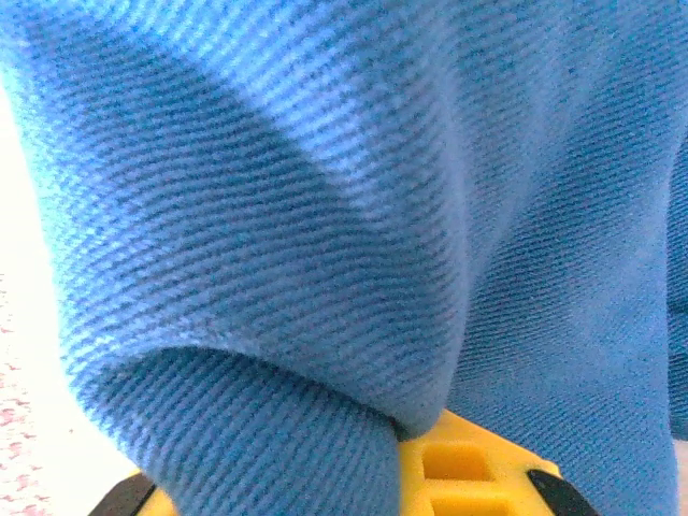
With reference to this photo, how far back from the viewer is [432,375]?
6.7 centimetres

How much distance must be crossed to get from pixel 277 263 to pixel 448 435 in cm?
4.2

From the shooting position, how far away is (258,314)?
0.190 ft

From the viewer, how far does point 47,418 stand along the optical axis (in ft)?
2.118

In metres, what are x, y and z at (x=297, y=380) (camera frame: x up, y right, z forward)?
(-0.017, -0.007, 0.061)

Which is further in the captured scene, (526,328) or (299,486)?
(526,328)

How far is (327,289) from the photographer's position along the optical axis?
62 mm

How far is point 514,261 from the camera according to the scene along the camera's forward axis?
10.1 cm

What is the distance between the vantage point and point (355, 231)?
2.50 inches

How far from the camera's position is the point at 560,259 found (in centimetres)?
10.2

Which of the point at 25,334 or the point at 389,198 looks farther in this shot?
the point at 25,334

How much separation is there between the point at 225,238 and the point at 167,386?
2.1 centimetres

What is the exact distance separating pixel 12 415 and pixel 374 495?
2.487 feet

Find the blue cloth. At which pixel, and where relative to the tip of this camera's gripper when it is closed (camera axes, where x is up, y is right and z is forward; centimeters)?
(323, 237), offset (3.9, -0.4, -3.0)

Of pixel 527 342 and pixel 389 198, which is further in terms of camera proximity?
pixel 527 342

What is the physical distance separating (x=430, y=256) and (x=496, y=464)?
33 mm

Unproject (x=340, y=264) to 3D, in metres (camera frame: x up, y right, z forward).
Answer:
(0.000, -0.001, 0.063)

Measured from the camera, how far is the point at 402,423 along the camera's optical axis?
2.70 inches
